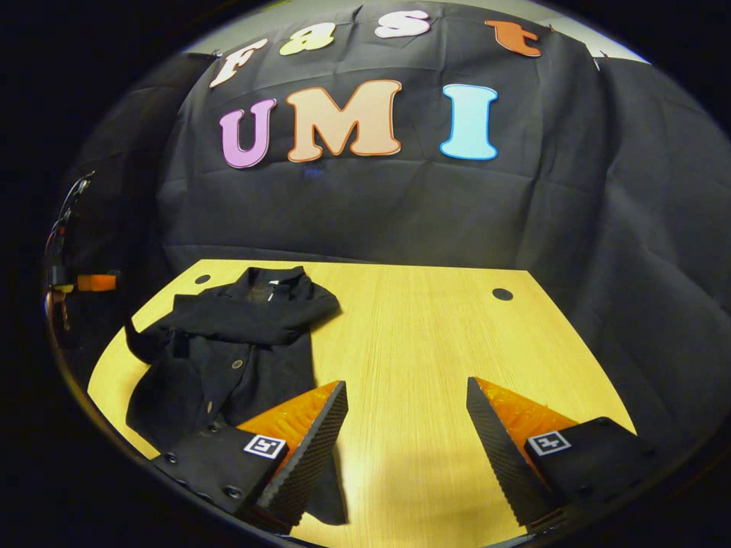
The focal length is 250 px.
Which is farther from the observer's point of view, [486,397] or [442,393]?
[442,393]

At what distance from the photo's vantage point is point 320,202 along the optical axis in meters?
0.77

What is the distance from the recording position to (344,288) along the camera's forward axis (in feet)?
1.89

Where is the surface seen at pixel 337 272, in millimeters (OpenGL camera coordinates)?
(-73, 7, -656)

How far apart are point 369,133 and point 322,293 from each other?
0.54 m

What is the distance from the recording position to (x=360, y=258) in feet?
2.69

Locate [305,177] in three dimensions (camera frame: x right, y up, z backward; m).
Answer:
(-0.199, 0.352, -0.741)

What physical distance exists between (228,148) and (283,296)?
728 millimetres

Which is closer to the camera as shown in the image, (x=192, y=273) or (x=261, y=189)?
(x=192, y=273)

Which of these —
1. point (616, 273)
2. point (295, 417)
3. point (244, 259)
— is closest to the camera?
point (295, 417)

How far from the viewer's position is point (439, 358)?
367 mm

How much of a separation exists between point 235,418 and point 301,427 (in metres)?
0.27

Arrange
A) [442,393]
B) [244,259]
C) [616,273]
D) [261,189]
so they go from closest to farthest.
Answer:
[442,393] → [616,273] → [261,189] → [244,259]

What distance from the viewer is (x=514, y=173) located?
572 mm

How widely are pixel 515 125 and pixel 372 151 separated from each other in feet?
1.42

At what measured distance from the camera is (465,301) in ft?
1.66

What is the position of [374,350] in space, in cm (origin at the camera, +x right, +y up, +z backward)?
(1.2, -14.1, -39.4)

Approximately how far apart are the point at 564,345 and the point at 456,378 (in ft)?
0.80

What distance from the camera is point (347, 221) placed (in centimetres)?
77.6

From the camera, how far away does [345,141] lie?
26.31 inches

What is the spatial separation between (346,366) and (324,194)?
0.60m

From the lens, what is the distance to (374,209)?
741mm

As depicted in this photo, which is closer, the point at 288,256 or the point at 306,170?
the point at 306,170
